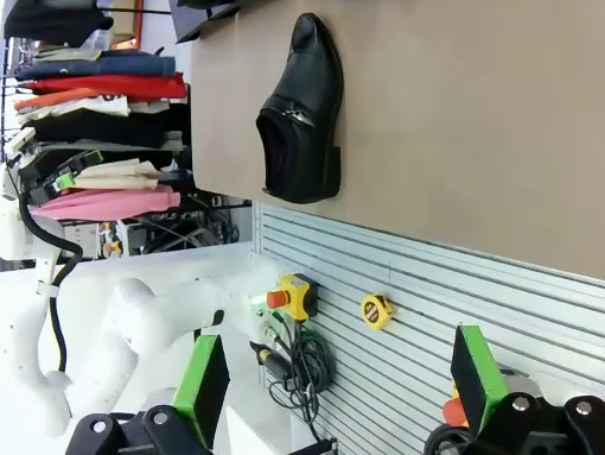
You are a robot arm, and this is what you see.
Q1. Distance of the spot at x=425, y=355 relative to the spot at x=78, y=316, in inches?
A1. 63.0

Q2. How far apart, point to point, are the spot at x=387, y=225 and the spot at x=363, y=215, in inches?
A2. 1.8

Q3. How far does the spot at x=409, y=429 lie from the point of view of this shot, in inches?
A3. 29.0

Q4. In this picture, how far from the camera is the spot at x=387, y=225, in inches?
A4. 21.0

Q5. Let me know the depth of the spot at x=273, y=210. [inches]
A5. 42.0

